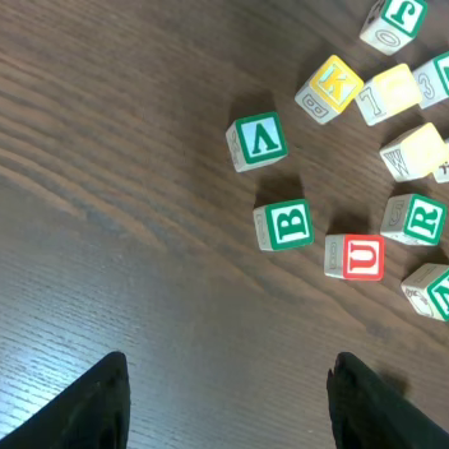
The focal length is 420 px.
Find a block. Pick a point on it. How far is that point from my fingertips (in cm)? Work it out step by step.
Where the fingertips would meet: pixel (222, 377), depth ~ 9.5 cm
Block: pixel (332, 88), depth ~ 27.9 cm
Ahead = object depth - fingertip depth = 27.9 - 9.5 = 18.4 cm
Right of the fingertips ~ 7.2 cm
Down from the fingertips ~ -12.9 cm
Total distance = sqrt(ahead**2 + right**2 + down**2) = sqrt(18.4**2 + 7.2**2 + (-12.9)**2) = 23.6 cm
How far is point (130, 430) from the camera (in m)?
0.278
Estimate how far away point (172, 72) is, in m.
0.290
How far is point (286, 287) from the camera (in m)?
0.301
